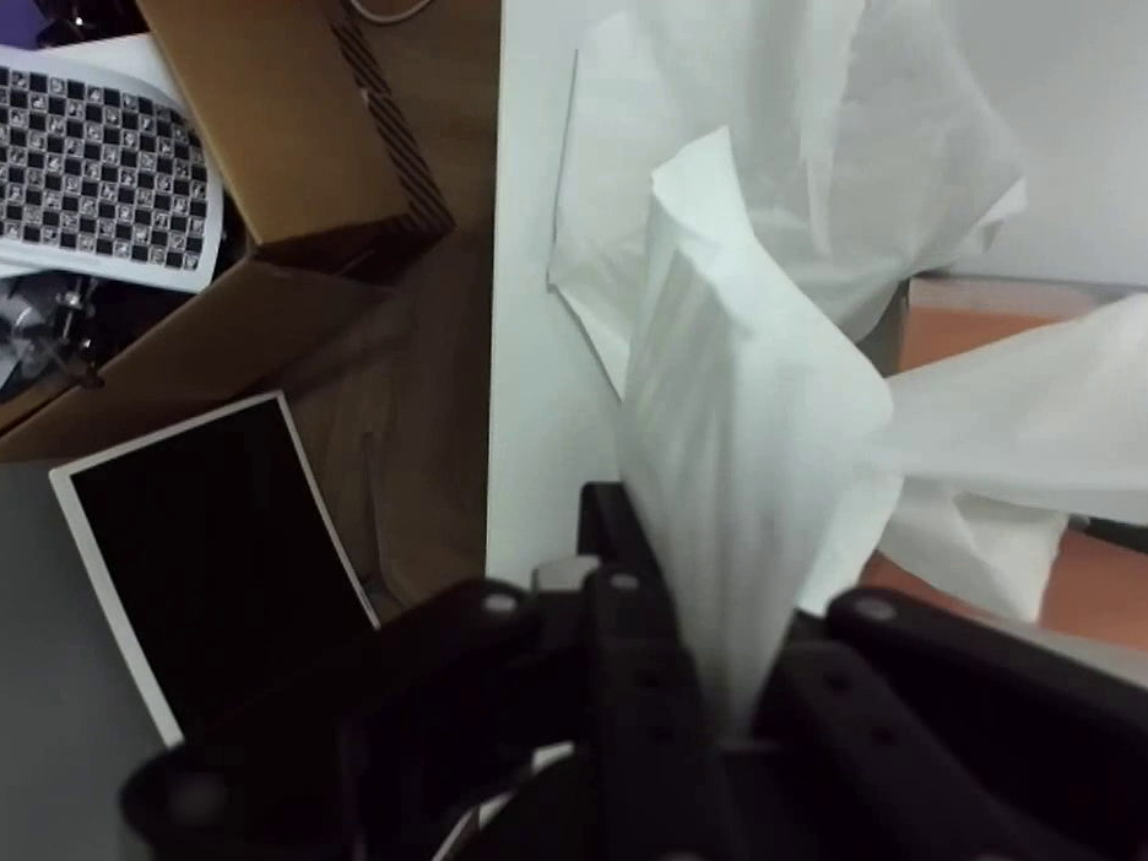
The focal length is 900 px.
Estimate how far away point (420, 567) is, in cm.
150.9
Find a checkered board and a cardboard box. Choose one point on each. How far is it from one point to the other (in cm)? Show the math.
Checkered board: pixel (86, 191), depth ≈ 95.6 cm
Cardboard box: pixel (298, 124), depth ≈ 98.8 cm
Gap across the image ≈ 23.5 cm
Depth gap = 98.8 - 95.6 = 3.2 cm
Total distance = √(gap across the image² + depth gap²) = √(23.5² + 3.2²) = 23.7 cm
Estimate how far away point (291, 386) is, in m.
1.508
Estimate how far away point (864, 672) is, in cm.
10.0
